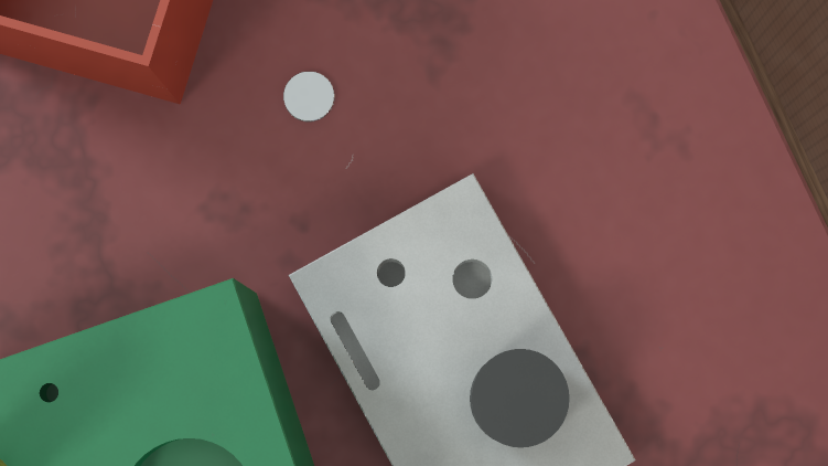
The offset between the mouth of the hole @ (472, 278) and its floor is 1.0 cm.
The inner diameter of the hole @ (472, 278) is 1.5 cm.
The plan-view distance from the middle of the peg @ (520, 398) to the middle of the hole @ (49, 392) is 15.8 cm.
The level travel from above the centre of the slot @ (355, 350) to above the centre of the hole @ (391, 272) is 3.2 cm.
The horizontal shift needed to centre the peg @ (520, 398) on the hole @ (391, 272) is 6.5 cm.
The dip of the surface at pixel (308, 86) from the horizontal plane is 0 degrees.
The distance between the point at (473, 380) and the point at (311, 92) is 12.8 cm.
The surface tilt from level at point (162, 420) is 0 degrees.
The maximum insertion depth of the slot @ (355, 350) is 0.6 cm.
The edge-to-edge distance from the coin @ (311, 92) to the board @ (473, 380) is 4.9 cm.
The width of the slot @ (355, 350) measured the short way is 0.6 cm.
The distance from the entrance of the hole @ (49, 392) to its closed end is 0.9 cm.
